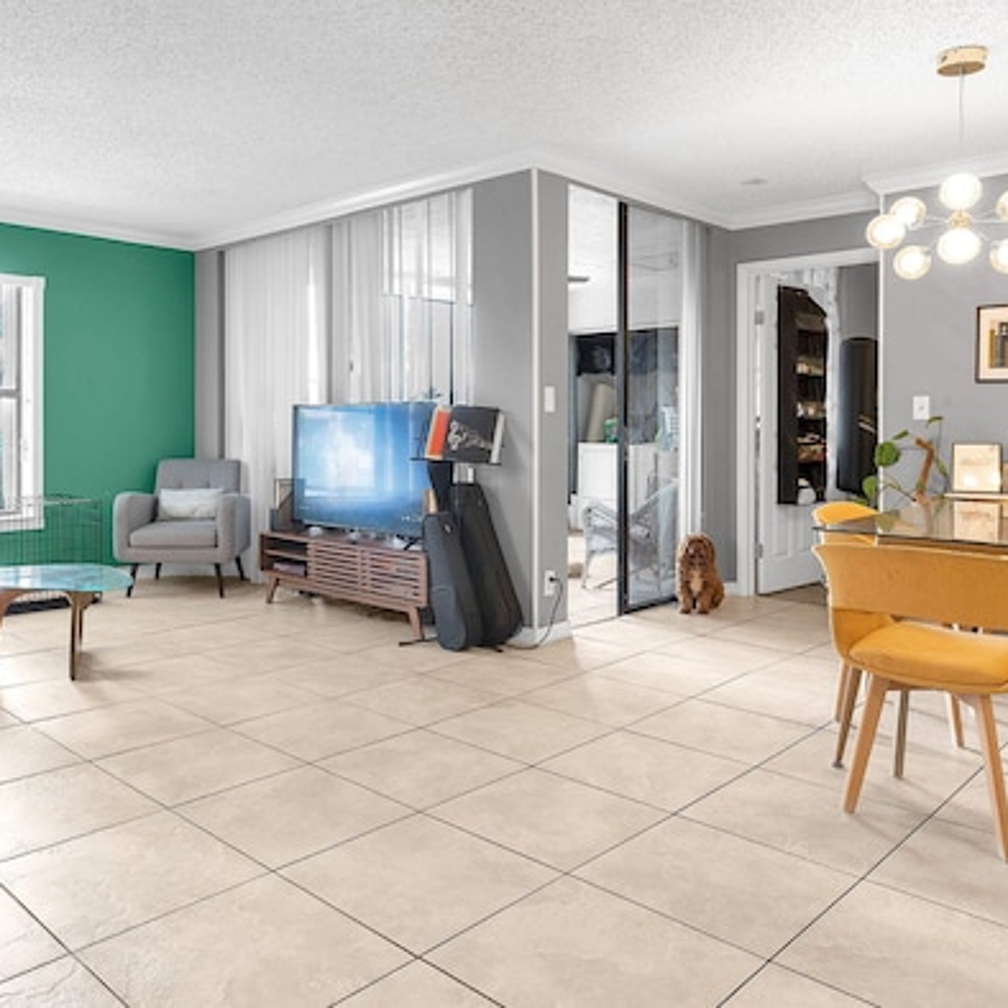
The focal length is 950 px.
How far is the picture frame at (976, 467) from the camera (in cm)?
483.6
